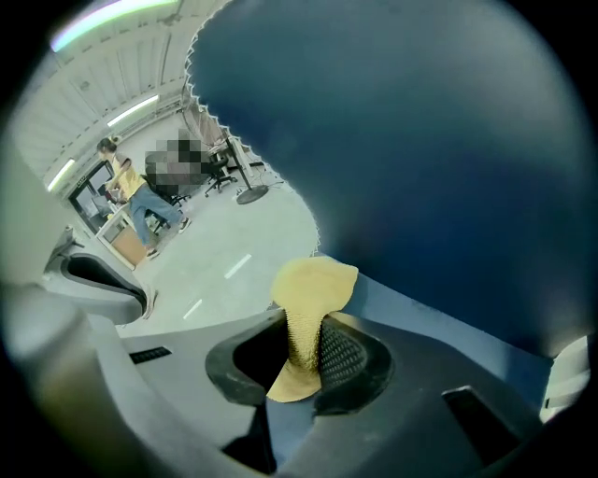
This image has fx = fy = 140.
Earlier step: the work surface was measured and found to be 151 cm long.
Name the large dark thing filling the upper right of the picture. Dark blue fabric
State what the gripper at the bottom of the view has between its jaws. A piece of yellow textured material is between the gripper's jaws.
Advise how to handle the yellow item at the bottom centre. Keep a gentle but steady grip on it and move slowly so it doesn't slip or tear.
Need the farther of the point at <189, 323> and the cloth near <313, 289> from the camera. The point at <189, 323>
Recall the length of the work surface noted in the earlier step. 151 cm
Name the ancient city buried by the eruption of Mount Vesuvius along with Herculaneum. Pompeii
